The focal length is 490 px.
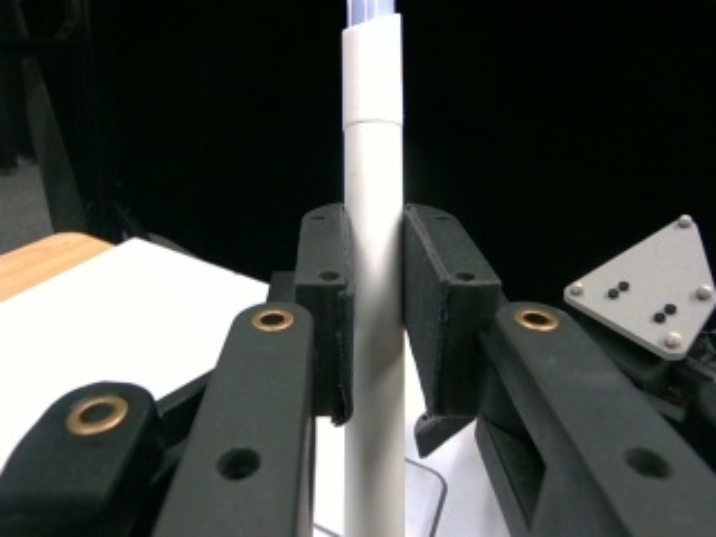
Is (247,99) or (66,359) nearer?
(66,359)

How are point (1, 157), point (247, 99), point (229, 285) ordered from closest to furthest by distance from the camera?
point (229, 285) → point (247, 99) → point (1, 157)

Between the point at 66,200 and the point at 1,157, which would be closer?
the point at 66,200

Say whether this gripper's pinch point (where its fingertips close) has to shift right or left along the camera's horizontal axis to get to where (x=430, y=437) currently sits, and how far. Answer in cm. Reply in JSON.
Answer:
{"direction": "right", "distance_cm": 3.2}

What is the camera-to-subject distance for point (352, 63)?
11.7cm

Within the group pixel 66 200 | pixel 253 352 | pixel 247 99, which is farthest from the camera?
pixel 66 200

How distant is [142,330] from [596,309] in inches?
12.76

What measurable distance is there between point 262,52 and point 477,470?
831mm

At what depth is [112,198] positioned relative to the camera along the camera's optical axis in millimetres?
1335

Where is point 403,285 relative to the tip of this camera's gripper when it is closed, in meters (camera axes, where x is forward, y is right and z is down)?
(0.005, 0.005, -0.002)

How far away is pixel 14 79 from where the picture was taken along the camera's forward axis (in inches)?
79.67

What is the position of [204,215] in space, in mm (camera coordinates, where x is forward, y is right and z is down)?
(1135, -364, -125)

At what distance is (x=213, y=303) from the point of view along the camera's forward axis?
429 millimetres

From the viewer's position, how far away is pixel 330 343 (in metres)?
0.084

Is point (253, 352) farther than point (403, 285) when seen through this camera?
No

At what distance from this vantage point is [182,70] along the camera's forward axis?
42.06 inches

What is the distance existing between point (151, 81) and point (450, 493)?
1182 millimetres

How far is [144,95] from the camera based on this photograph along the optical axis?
3.892 ft

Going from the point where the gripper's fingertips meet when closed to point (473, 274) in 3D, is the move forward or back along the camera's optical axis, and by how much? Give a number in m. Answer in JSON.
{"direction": "back", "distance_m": 0.027}

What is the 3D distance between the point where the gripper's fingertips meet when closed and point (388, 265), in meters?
0.008

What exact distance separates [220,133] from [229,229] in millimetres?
211

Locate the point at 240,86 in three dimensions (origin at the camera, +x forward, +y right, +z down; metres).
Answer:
(0.956, -0.235, -0.365)

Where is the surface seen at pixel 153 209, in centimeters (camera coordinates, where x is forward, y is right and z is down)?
(128.9, -55.5, -16.1)

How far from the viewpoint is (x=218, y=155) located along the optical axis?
104.9 cm

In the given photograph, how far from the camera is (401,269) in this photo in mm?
117

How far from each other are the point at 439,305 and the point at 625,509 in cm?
4.4

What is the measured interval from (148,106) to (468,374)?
1.295 meters
